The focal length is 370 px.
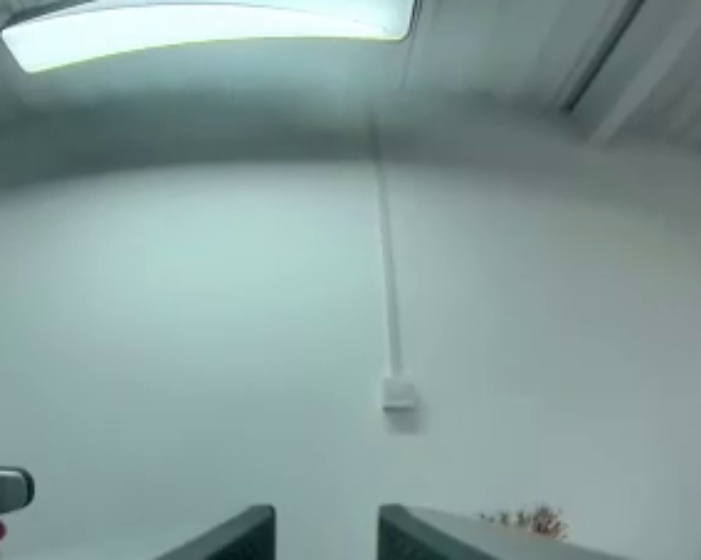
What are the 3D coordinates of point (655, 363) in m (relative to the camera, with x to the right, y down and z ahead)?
(1.178, 0.289, 1.207)

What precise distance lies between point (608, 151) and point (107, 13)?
2075 mm

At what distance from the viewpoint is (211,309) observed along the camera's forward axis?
44.47 inches

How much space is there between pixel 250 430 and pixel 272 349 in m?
0.254

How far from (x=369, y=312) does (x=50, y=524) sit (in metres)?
1.237

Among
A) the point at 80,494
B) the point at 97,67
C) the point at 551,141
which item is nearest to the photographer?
the point at 80,494

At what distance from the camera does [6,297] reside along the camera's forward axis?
3.511 feet

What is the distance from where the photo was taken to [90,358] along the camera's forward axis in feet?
3.359

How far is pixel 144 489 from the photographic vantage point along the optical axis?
885 mm

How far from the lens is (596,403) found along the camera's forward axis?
112.3 centimetres

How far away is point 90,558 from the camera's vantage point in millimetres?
768

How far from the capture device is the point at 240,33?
0.931 metres

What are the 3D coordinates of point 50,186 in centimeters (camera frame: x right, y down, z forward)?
(-123.3, -42.6, 126.8)

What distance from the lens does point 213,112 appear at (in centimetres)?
146.4

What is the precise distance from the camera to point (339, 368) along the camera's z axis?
43.11 inches

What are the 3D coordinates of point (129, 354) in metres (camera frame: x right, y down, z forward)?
(-0.701, 0.226, 1.045)

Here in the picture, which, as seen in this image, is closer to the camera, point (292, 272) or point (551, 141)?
point (292, 272)

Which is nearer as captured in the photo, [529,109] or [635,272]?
[635,272]

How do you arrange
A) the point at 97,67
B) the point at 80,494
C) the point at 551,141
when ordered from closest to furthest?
the point at 80,494
the point at 97,67
the point at 551,141

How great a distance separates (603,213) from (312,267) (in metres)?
1.259

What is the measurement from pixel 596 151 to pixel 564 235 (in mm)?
605

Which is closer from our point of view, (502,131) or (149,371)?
(149,371)

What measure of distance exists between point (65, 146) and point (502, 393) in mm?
1993
